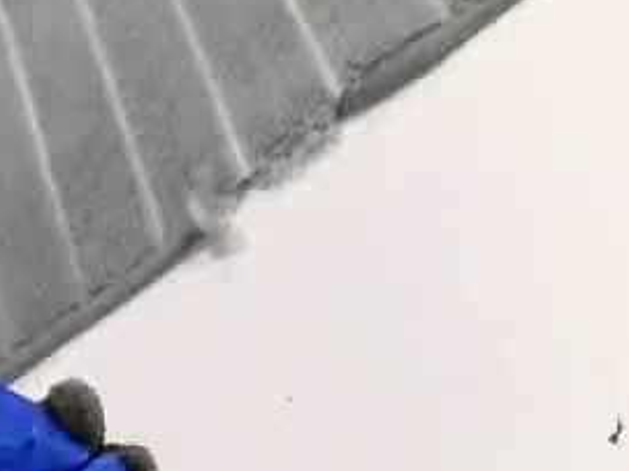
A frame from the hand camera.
Query: What's the depth of the spot at column 133, row 383 in this frame? Give it in millimeters. Leave out the unit.
Result: 220
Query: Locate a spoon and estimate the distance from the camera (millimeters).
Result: No spoon visible.
Query: What's the depth of the spot at column 268, row 448 in this frame? Give it in millimeters. Leave out the unit.
Result: 197
Query: How far off is the towel near column 91, row 10 from whoever took this picture? Give it in millimeters. Leave out the unit.
Result: 273
